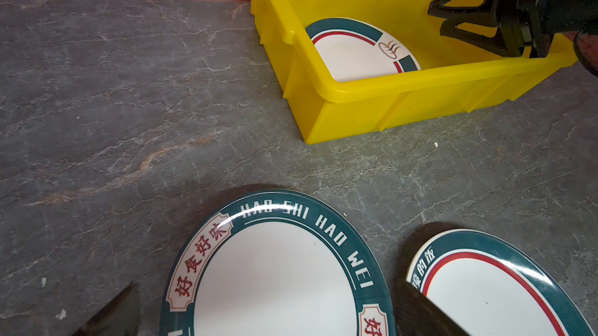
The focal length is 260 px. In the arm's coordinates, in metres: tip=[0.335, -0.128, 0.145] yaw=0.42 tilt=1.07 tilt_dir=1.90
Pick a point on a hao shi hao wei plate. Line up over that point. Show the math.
Hao shi hao wei plate: pixel (273, 300)
Going straight down, the gripper lands at: (241, 317)
Gap right in the image ≈ 0.026 m
Gap up in the image ≈ 0.011 m
Image right, in the arm's axes = (cos(yaw), sin(yaw)) = (cos(0.42), sin(0.42)) = (0.913, 0.408)
Image up, in the arm's axes = (-sin(yaw), cos(yaw)) = (-0.408, 0.913)
Move = gap right * image right + gap up * image up = 0.026 * (0.913, 0.408) + 0.011 * (-0.408, 0.913) = (0.019, 0.021) m
Target = tip + move = (0.335, -0.128) + (0.019, 0.021) = (0.354, -0.107) m
Distance to move = sqrt(0.019^2 + 0.021^2) = 0.028 m
Lined up to begin with (within 0.02 m)? 0.028 >= 0.02, so no
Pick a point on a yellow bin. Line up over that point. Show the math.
Yellow bin: pixel (360, 110)
Going straight down, the gripper lands at: (241, 317)
Gap right in the image ≈ 0.106 m
Gap up in the image ≈ 0.165 m
Image right, in the arm's axes = (cos(yaw), sin(yaw)) = (cos(0.42), sin(0.42)) = (0.913, 0.408)
Image up, in the arm's axes = (-sin(yaw), cos(yaw)) = (-0.408, 0.913)
Move = gap right * image right + gap up * image up = 0.106 * (0.913, 0.408) + 0.165 * (-0.408, 0.913) = (0.029, 0.194) m
Target = tip + move = (0.335, -0.128) + (0.029, 0.194) = (0.364, 0.066) m
Distance to move = sqrt(0.029^2 + 0.194^2) = 0.196 m
Lined up to begin with (within 0.02 m)? 0.196 >= 0.02, so no
